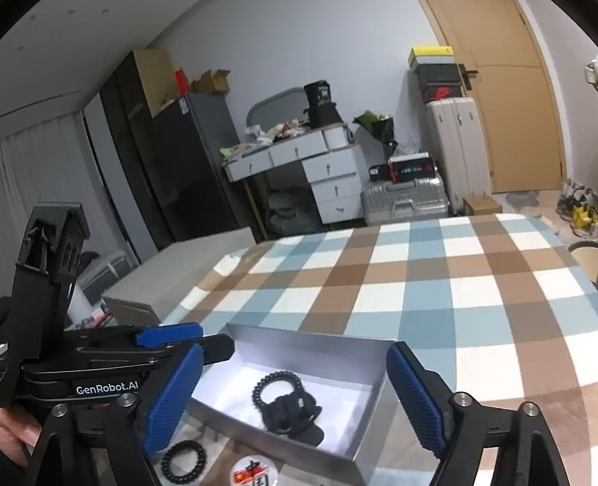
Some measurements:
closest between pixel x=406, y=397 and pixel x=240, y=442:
Pixel x=406, y=397.
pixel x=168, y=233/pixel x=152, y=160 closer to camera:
Pixel x=152, y=160.
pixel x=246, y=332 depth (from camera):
10 inches.
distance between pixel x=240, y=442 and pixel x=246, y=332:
4 inches.
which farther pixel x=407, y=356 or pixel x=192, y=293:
Pixel x=192, y=293.
